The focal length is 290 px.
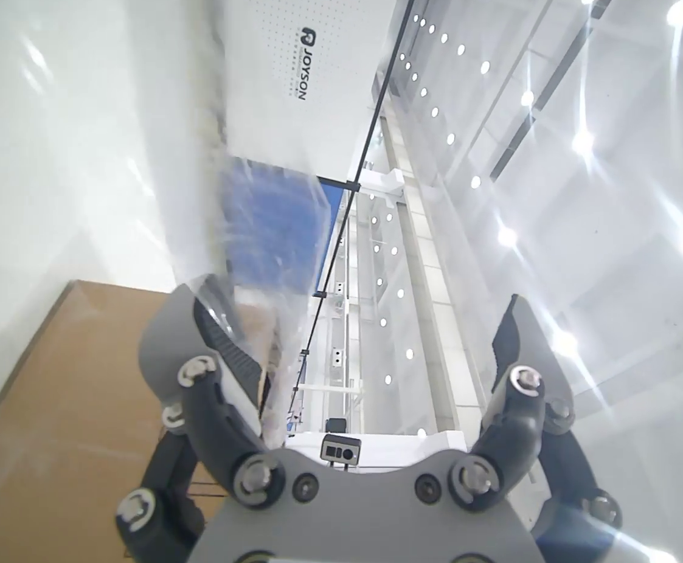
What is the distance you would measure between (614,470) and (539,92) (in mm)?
7041

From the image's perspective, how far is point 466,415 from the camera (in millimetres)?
6013

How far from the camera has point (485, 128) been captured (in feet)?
22.242

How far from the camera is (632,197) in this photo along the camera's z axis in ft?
13.090

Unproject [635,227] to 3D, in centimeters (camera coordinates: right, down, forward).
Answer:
(456.0, -85.4, 393.4)

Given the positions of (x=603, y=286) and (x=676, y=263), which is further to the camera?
(x=603, y=286)

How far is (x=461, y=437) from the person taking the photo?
5.788 meters

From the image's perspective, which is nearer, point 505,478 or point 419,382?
point 505,478

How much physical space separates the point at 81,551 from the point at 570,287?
641.2 cm

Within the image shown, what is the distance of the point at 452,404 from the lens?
6138mm

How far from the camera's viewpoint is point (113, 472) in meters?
0.169

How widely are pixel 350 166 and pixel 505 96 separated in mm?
6226

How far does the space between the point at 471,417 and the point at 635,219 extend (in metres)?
4.785

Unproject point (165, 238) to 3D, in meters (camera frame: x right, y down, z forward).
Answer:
(-0.220, -0.055, 0.377)

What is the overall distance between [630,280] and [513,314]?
590.5 centimetres

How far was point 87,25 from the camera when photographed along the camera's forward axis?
0.192m

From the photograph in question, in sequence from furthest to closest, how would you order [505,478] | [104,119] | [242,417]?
[104,119] > [242,417] > [505,478]

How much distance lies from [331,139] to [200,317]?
232.0cm

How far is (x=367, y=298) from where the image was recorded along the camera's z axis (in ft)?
27.786

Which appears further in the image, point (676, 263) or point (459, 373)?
point (459, 373)

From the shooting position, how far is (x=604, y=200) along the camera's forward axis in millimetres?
4387

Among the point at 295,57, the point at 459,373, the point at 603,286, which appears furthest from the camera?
the point at 459,373

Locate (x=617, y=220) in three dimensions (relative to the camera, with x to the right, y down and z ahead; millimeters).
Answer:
(4478, -1004, 4199)
